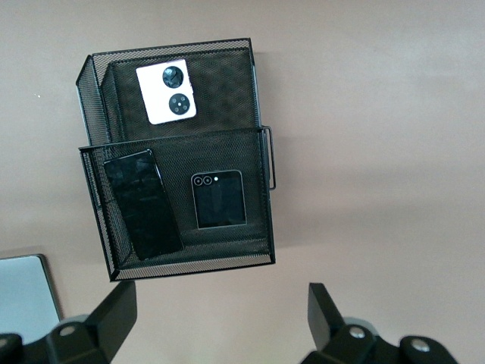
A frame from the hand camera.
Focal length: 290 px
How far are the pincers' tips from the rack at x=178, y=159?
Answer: I estimate 11.6 inches.
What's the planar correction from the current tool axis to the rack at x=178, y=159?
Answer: Move the gripper 3.3 inches to the left and 2.5 inches up.
